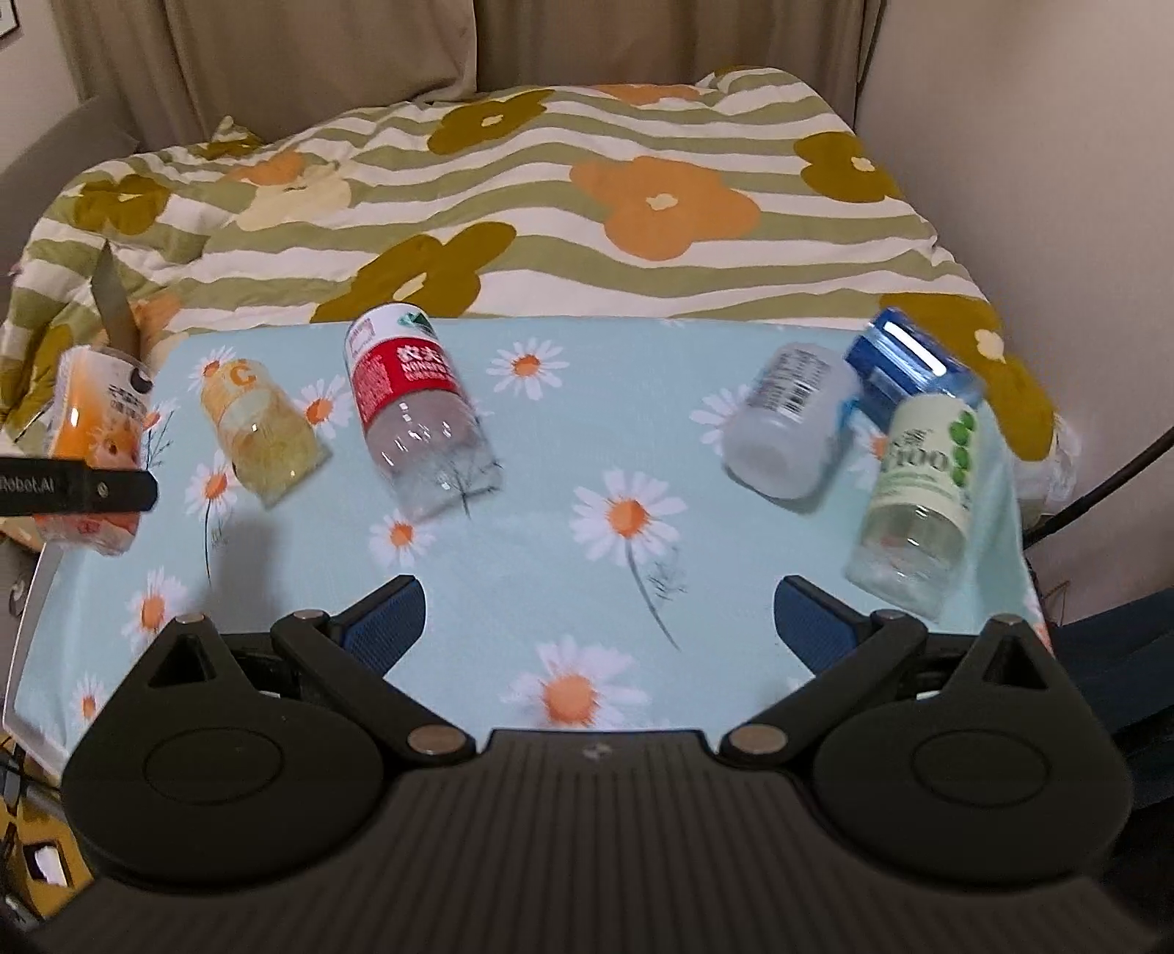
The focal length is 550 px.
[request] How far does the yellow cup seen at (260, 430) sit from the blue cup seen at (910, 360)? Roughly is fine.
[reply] ~382 mm
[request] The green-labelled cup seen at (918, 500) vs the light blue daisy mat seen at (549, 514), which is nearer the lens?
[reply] The green-labelled cup
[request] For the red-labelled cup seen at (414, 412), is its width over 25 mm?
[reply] Yes
